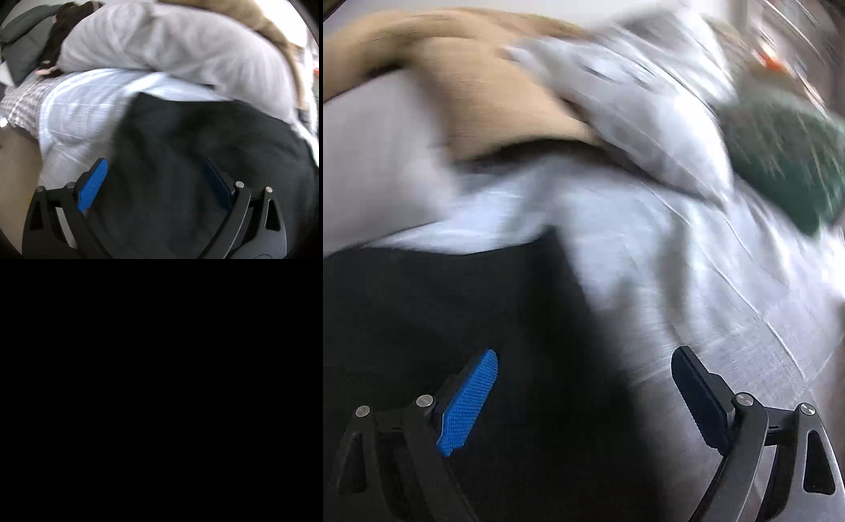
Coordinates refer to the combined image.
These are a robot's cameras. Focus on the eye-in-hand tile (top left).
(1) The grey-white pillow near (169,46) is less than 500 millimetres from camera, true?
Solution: Yes.
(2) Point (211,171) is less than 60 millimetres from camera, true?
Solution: No.
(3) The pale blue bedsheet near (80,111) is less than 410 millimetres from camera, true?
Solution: Yes.
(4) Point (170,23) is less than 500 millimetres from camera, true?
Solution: Yes.
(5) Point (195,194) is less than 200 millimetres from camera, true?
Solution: Yes.
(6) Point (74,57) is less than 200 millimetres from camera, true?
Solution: No.
